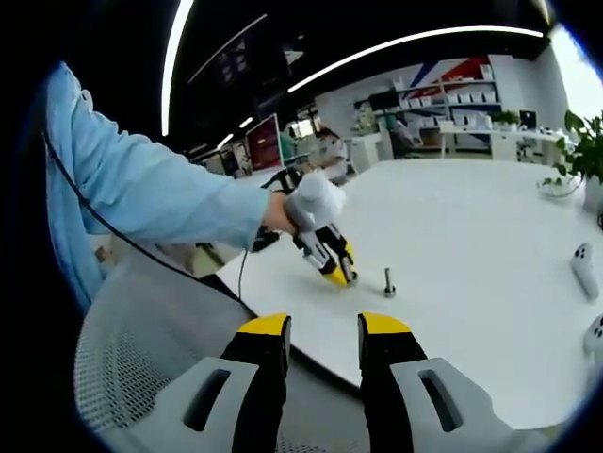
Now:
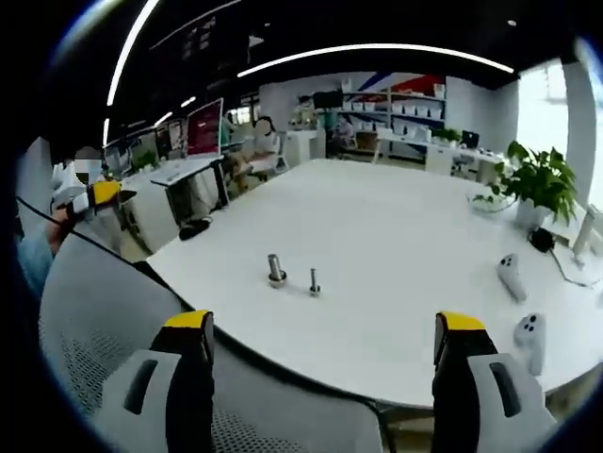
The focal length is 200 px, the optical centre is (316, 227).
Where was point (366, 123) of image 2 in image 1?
[426, 118]
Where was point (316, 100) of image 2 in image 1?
[372, 103]
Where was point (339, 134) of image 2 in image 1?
[403, 134]
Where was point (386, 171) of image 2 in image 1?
[454, 164]
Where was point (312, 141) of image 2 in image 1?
[378, 144]
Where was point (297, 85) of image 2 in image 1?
[350, 91]
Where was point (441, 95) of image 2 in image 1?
[489, 76]
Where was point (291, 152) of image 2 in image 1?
[359, 158]
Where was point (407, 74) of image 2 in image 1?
[452, 60]
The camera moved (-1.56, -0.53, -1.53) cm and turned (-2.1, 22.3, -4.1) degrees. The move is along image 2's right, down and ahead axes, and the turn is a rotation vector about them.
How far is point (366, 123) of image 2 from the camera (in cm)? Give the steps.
In image 1: (426, 118)
Lens distortion: too large to triangulate
Depth ≈ 522.5 cm
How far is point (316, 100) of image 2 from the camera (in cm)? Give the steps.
In image 1: (372, 103)
Lens distortion: too large to triangulate
Depth ≈ 394.8 cm
